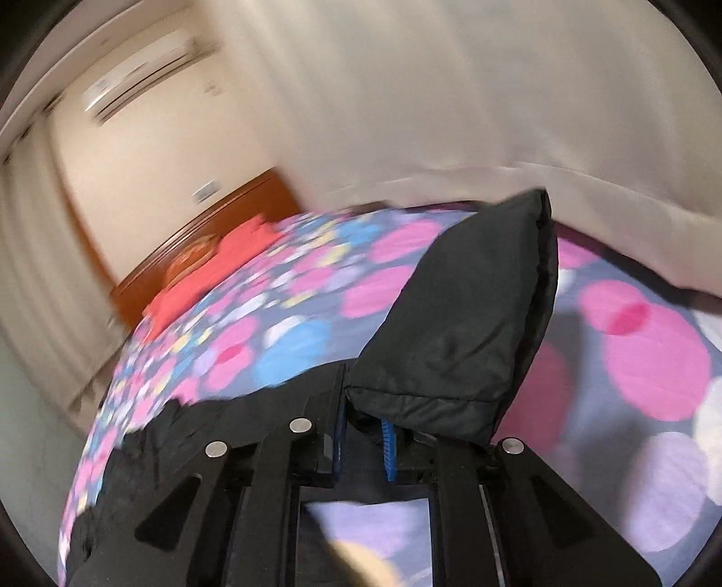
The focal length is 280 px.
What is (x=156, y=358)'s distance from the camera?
81.0 centimetres

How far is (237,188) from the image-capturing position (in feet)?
5.192

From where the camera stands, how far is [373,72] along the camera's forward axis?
398 millimetres

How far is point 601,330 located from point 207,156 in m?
2.036

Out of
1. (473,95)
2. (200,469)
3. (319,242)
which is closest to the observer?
(200,469)

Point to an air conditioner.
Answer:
(140,86)

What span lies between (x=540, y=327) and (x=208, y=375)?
58.2 cm

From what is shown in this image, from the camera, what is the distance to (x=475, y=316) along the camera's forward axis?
7.5 cm

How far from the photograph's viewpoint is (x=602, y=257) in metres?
0.244

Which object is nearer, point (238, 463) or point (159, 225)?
point (238, 463)

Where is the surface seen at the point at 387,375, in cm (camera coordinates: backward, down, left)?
(-8.4, 2.2, -0.7)

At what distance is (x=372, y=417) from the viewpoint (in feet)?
0.290

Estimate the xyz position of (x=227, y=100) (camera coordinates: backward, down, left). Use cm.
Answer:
(-133.7, -137.9, 94.5)

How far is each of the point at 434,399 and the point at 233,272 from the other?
1325mm

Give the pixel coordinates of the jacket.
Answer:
(149,460)

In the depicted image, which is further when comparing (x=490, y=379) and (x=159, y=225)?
(x=159, y=225)

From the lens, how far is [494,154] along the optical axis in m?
0.328

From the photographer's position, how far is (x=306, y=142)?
779mm

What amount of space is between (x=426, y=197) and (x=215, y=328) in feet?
2.119
